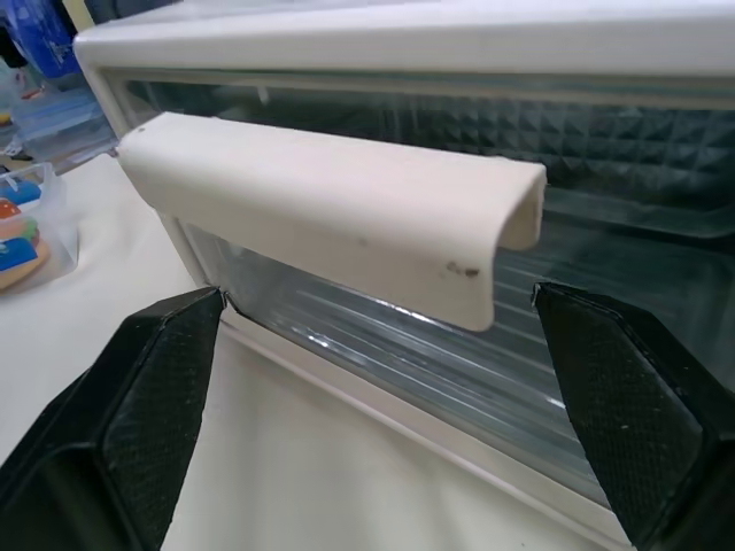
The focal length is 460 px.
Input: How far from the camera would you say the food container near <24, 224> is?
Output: about 39.9 centimeters
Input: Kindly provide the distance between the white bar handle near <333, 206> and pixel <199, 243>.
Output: about 15.8 centimeters
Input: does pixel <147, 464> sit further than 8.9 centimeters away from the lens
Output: no
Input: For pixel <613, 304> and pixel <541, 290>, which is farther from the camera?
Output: pixel <541, 290>
